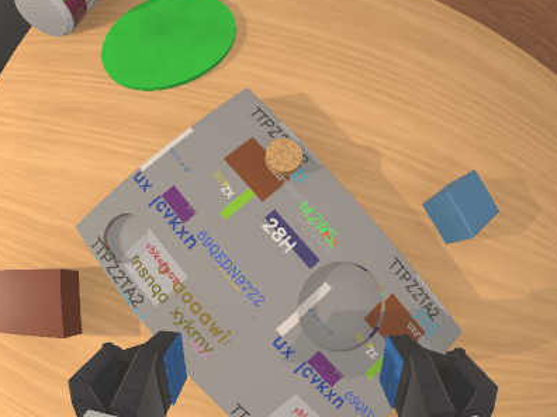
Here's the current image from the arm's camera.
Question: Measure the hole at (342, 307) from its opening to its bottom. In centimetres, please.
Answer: 0.5

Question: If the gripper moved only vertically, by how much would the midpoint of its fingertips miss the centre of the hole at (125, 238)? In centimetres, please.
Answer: 9.4

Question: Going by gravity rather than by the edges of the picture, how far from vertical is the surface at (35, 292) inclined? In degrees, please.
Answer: 90

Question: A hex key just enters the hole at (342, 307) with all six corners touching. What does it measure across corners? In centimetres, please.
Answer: 4.7

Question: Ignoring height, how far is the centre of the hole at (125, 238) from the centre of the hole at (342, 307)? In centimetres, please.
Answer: 11.6

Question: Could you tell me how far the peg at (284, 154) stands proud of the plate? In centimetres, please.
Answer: 0.7

